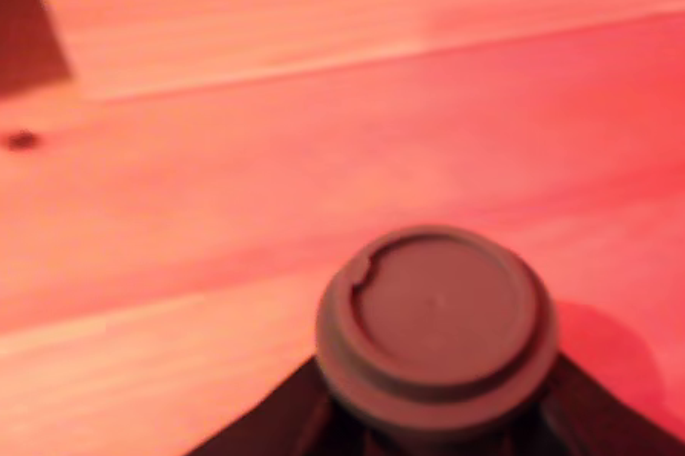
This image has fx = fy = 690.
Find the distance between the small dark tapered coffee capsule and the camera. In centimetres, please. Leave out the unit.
9.1
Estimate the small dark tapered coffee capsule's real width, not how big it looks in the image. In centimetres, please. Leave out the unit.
3.3
